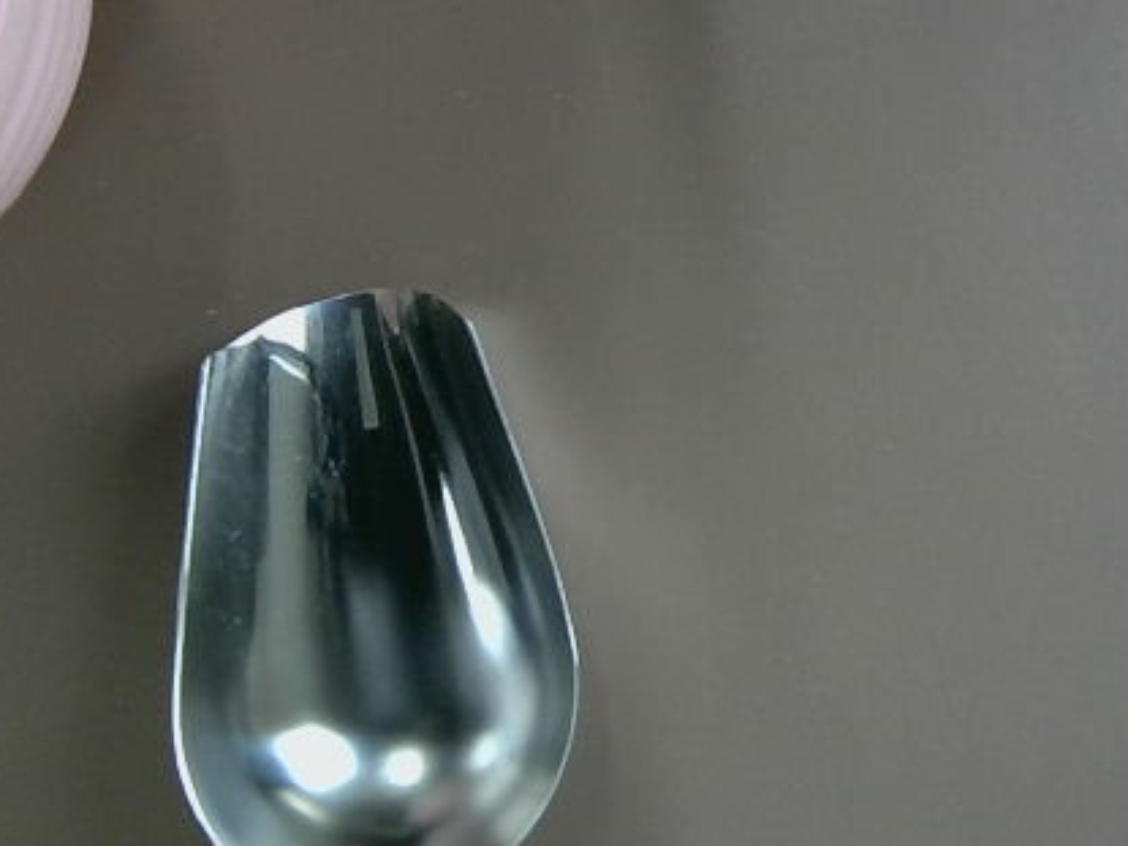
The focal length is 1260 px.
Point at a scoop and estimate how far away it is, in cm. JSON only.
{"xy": [373, 678], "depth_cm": 30.7}
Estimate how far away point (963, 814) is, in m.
0.336
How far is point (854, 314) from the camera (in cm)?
33.7
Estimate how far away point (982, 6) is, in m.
0.337
